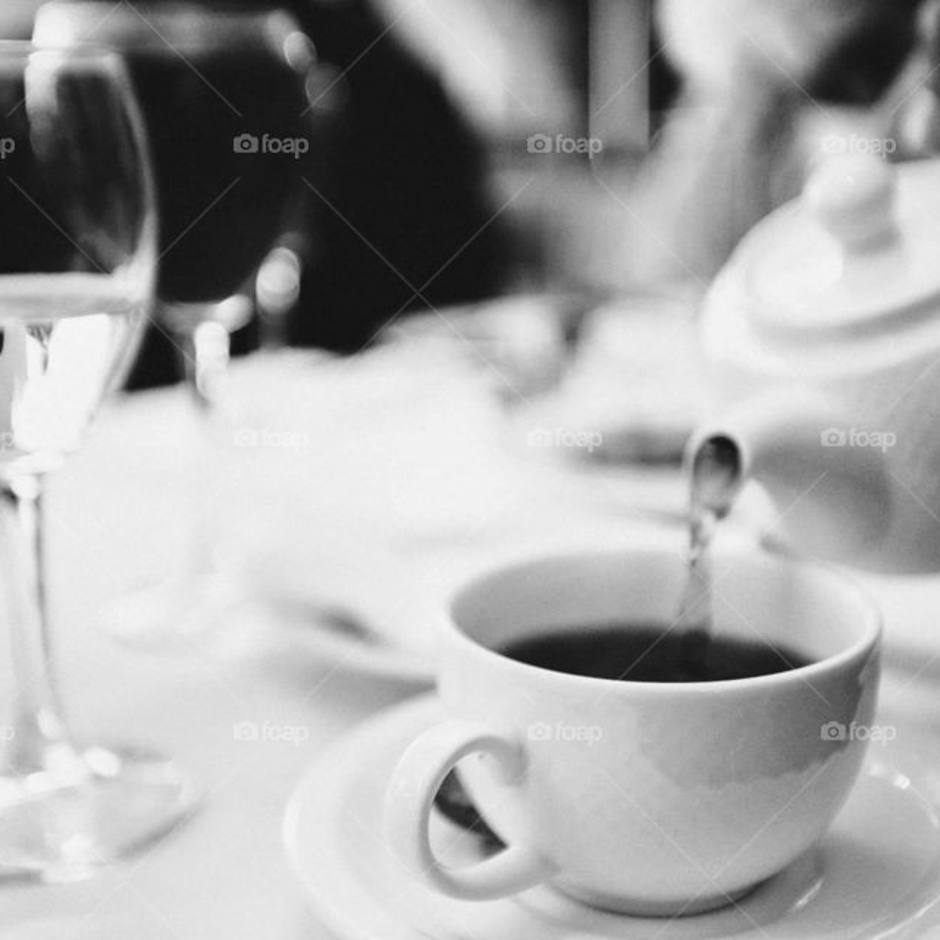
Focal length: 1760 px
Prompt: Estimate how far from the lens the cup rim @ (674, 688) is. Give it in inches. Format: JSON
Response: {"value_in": 13.7}

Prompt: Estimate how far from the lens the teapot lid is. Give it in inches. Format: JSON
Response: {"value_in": 18.2}

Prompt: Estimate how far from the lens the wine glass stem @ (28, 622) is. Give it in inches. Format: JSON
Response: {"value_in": 17.0}

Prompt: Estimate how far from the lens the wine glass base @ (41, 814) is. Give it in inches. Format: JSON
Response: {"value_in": 16.3}

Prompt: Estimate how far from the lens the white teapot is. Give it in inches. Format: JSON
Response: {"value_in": 17.4}

